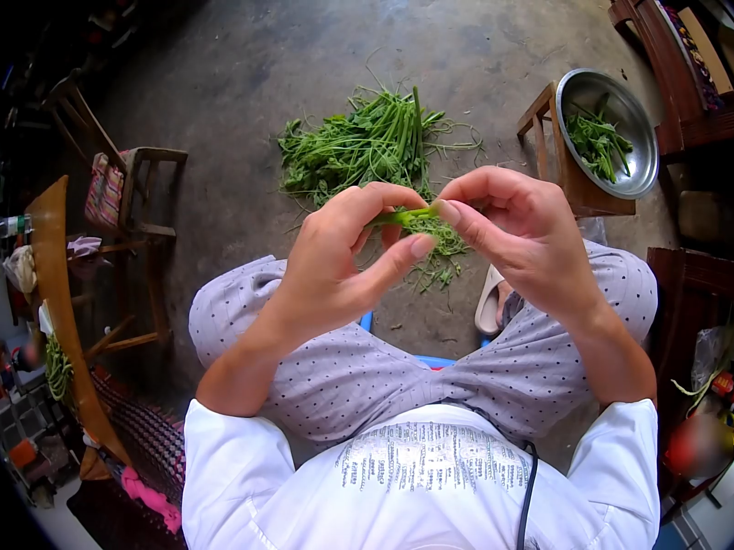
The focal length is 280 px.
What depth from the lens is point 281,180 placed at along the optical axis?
798 millimetres

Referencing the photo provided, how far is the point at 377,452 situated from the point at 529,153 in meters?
0.81

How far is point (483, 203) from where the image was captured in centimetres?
18.6

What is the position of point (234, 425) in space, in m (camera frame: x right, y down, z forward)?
(-0.144, 0.158, 0.246)

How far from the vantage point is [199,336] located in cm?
30.3

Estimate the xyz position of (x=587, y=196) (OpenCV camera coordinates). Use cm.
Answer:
(41.3, -15.1, 39.9)

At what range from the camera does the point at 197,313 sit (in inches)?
12.23

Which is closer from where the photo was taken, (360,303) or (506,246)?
(506,246)

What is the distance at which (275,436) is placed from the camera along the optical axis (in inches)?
10.47

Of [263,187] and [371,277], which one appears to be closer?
[371,277]

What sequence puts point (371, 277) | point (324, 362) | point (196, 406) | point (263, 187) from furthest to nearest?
1. point (263, 187)
2. point (324, 362)
3. point (196, 406)
4. point (371, 277)

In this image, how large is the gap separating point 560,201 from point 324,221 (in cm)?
14.5

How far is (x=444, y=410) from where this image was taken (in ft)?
1.21

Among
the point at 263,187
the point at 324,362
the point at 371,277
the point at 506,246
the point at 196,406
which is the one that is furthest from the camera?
the point at 263,187

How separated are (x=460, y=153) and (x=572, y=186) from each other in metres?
0.36

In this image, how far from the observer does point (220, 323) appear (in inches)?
11.93

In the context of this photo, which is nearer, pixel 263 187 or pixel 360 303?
pixel 360 303

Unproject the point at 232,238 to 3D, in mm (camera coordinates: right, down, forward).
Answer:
(-457, -120, 874)

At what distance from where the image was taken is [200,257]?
89.2cm

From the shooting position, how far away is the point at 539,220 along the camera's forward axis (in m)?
0.14

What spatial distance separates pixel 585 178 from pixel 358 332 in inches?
20.29

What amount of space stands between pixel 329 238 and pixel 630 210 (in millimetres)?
615

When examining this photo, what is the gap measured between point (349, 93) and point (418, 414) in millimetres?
827
